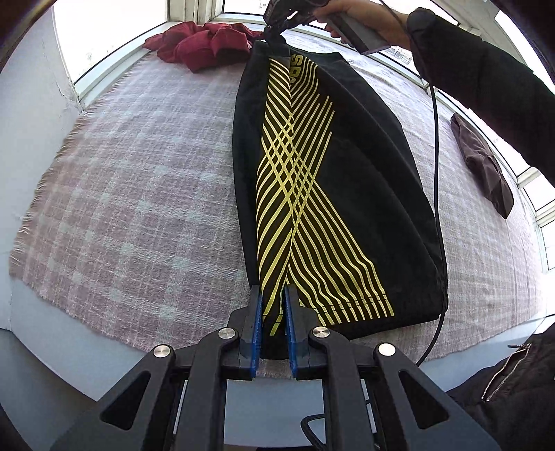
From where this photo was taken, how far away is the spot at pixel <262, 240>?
5.5 inches
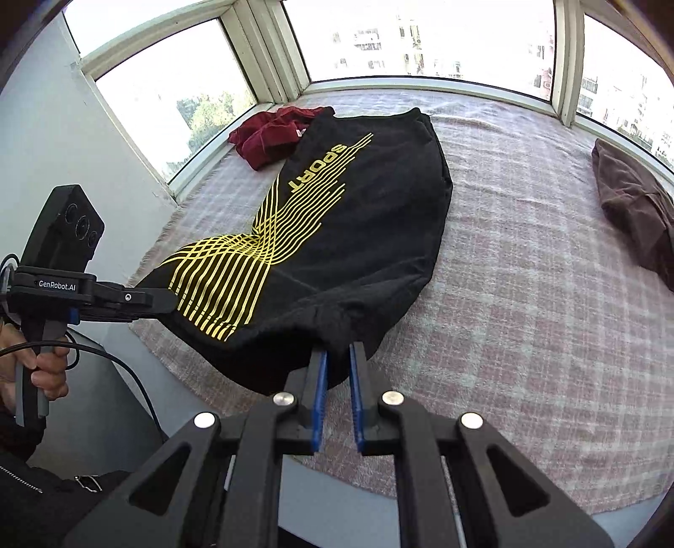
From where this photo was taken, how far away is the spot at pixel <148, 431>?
8.2 inches
